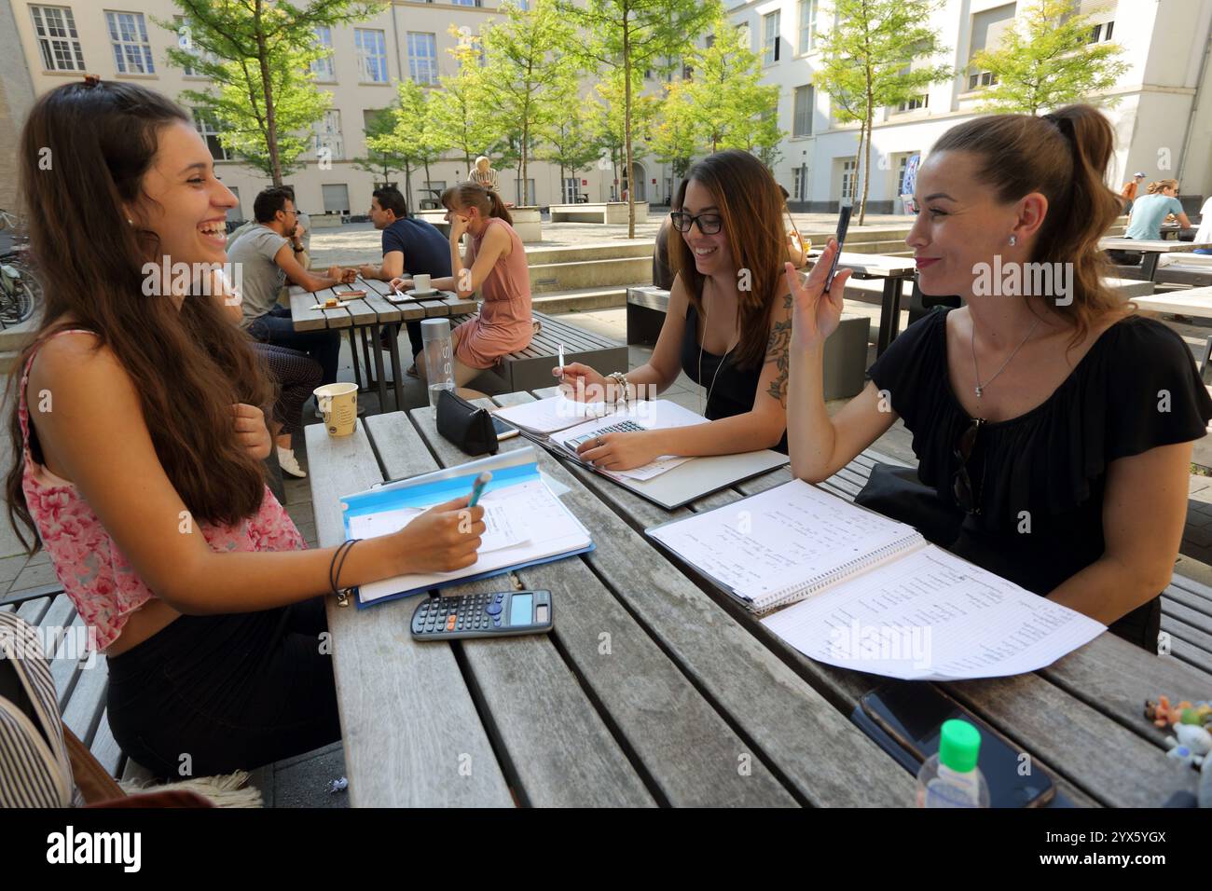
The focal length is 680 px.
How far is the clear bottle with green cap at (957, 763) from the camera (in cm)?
68.1
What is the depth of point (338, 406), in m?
2.09
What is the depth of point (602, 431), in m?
1.97
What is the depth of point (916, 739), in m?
0.83
